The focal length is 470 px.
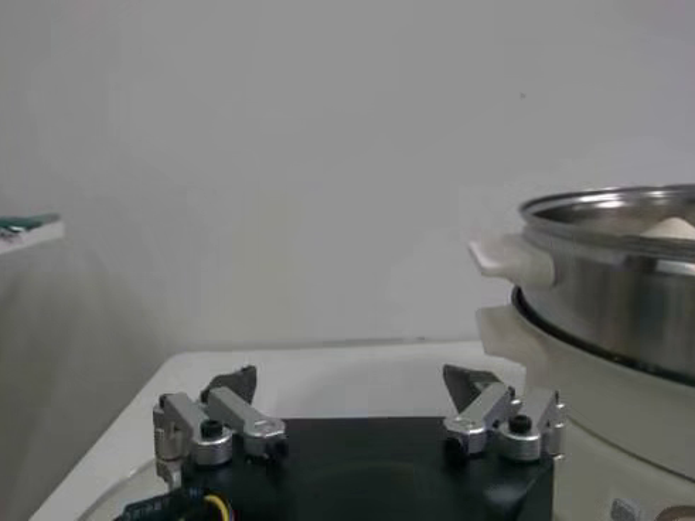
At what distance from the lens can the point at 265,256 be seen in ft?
2.130

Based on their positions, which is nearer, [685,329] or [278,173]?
[685,329]

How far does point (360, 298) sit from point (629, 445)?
420 mm

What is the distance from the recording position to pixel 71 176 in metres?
0.627

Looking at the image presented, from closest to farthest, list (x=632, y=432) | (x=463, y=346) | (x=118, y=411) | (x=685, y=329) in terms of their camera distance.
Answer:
1. (x=685, y=329)
2. (x=632, y=432)
3. (x=463, y=346)
4. (x=118, y=411)

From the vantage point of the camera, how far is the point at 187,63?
0.594 metres

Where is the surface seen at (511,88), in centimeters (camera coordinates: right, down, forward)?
(20.6, -21.6, 60.0)

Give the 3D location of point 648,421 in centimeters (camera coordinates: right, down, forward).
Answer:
(16.1, 8.6, 25.5)

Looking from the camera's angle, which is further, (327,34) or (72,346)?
(72,346)

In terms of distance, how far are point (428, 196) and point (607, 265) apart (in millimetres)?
379

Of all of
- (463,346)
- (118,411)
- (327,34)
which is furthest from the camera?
(118,411)

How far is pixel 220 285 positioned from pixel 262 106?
25.1 centimetres

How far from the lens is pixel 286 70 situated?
23.46 inches

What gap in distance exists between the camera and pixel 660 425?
9.89 inches

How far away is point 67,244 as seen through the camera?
648 millimetres

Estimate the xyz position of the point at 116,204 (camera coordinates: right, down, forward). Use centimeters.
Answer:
(-32.2, -7.8, 63.4)

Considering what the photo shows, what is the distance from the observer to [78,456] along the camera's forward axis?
72.3 centimetres

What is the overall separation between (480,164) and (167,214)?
0.428m

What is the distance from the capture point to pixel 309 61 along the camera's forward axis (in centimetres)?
59.4

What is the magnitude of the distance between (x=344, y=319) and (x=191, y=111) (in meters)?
0.350

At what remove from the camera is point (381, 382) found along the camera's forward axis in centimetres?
55.2

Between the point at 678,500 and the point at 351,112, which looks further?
the point at 351,112

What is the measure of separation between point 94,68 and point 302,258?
370 millimetres
